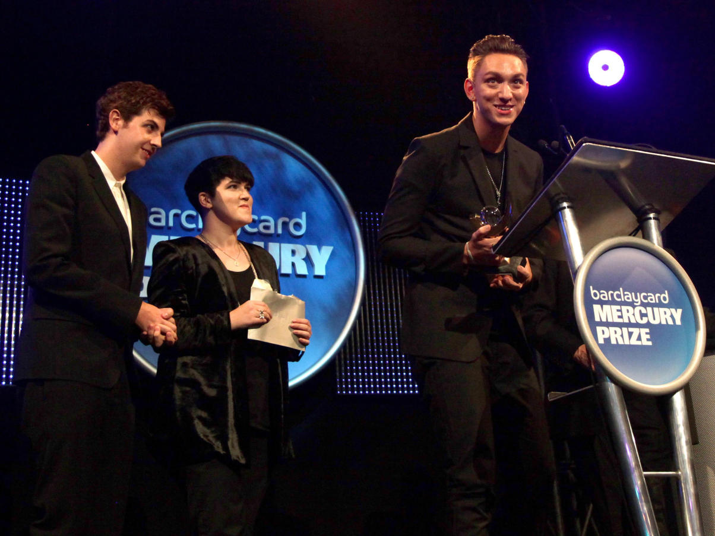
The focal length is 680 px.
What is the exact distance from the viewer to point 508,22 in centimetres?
390

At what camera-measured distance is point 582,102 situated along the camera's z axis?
4.12 metres

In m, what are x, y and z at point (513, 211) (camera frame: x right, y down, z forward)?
(0.45, -0.17, 1.99)

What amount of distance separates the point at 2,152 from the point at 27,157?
0.10m

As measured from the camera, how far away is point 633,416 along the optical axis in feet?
8.04

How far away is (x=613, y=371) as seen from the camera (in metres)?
1.41

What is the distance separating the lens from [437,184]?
2152 mm

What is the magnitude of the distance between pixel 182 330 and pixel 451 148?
103 centimetres

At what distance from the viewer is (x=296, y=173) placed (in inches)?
138

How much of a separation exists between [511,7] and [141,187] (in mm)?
2289

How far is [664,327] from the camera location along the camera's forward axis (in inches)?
60.0

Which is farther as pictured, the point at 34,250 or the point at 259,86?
the point at 259,86

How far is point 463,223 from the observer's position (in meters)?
2.14

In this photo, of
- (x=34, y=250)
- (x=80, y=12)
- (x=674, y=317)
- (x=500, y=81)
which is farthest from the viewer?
(x=80, y=12)

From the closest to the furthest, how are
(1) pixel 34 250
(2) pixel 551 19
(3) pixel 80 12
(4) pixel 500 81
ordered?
(1) pixel 34 250 < (4) pixel 500 81 < (3) pixel 80 12 < (2) pixel 551 19

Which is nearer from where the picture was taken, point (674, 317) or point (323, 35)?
point (674, 317)

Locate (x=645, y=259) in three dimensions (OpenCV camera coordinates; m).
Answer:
(0.66, -0.02, 1.57)

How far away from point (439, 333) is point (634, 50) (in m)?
3.04

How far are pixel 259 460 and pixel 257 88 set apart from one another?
6.80 feet

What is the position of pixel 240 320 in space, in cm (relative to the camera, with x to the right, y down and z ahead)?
(-37, 17, 216)

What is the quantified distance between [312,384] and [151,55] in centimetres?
179

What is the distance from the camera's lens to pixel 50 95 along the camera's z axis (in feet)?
10.4

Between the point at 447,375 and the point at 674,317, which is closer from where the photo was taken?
the point at 674,317
